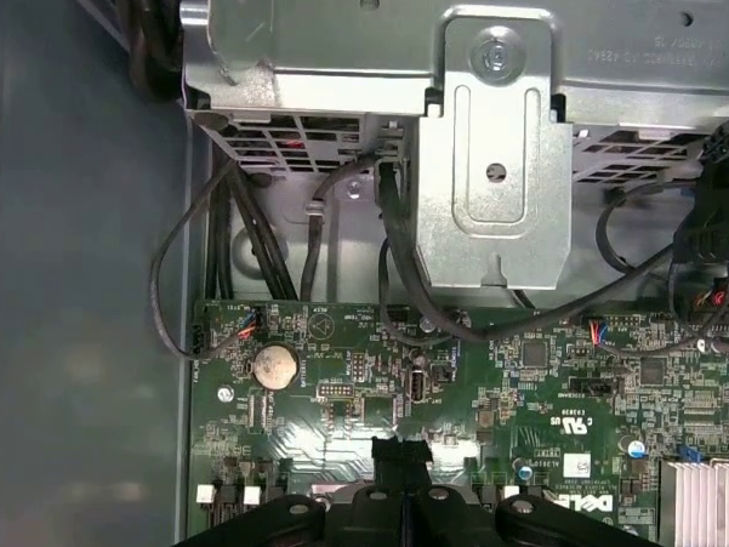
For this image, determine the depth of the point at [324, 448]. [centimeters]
Roughly 23.0 centimeters.
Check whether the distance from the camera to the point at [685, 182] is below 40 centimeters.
yes
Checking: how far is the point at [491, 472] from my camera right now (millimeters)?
About 230 millimeters from the camera.
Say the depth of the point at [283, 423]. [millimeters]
The camera is 230 millimeters from the point at [283, 423].
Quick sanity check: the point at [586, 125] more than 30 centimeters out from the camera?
no
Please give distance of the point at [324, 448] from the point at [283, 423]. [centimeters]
About 2.3 centimeters, straight-line.
